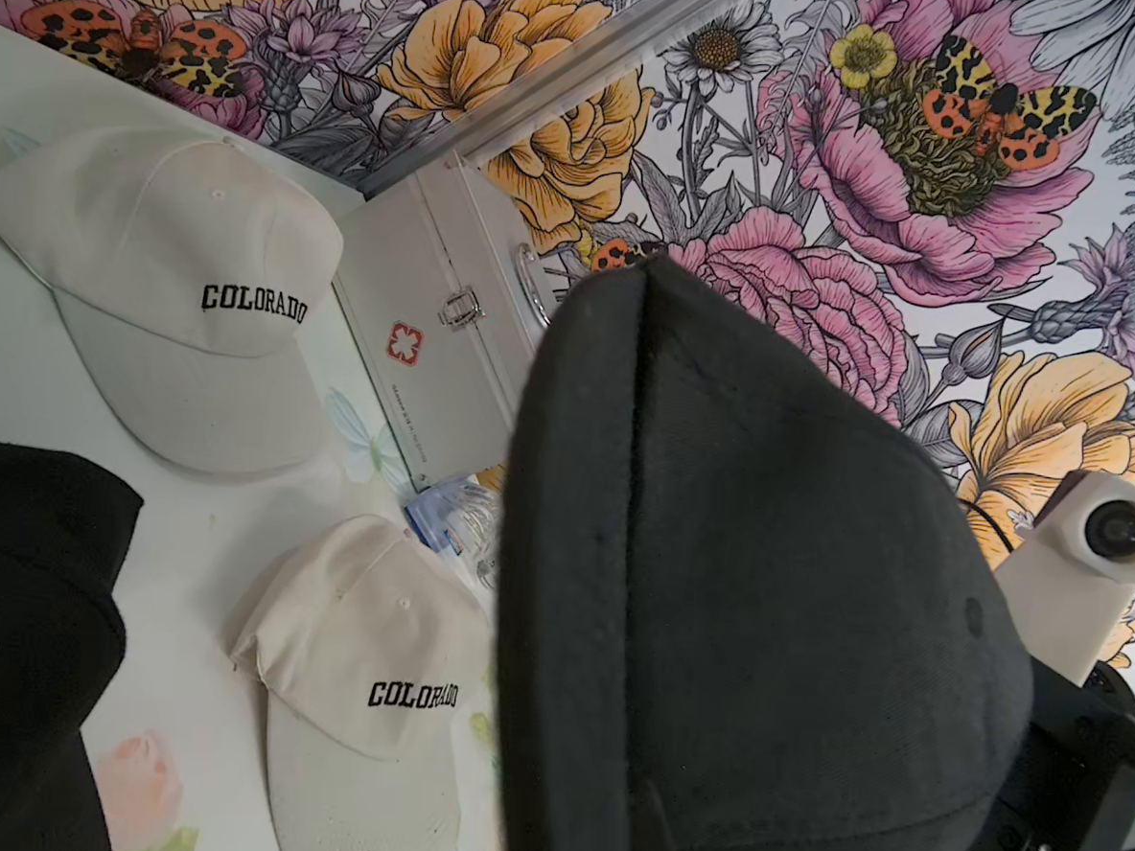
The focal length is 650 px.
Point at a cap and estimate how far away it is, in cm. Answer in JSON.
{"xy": [181, 251], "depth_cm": 40.0}
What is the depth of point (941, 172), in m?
0.670
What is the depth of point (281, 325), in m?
0.465
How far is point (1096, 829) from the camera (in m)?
0.180
